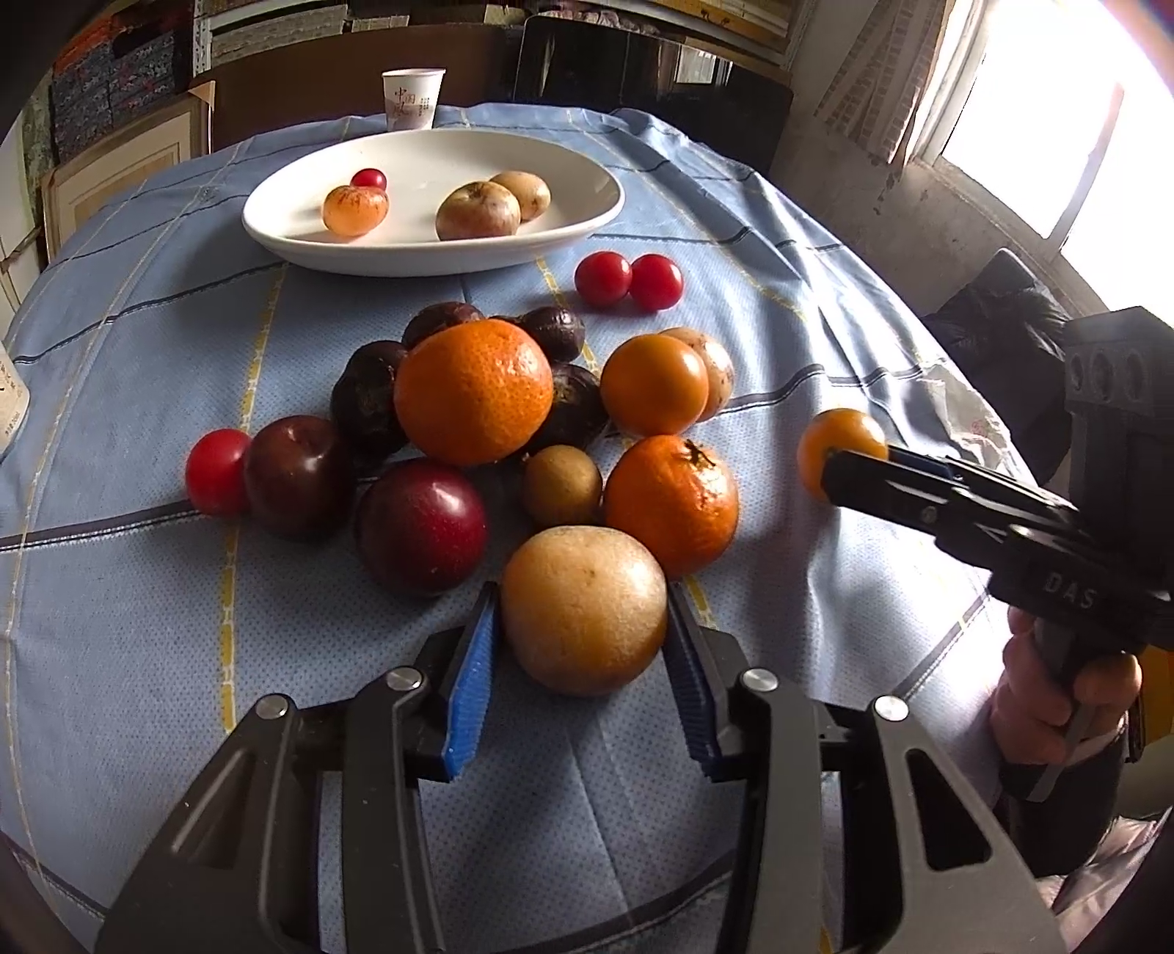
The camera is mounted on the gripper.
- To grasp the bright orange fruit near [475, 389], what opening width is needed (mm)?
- Around 44 millimeters across.
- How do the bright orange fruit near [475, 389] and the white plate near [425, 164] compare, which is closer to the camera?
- It's the bright orange fruit.
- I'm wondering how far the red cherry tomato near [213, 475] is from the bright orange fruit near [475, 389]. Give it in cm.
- The distance is about 9.4 centimeters.
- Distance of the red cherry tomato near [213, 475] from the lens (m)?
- 0.110 meters, roughly.
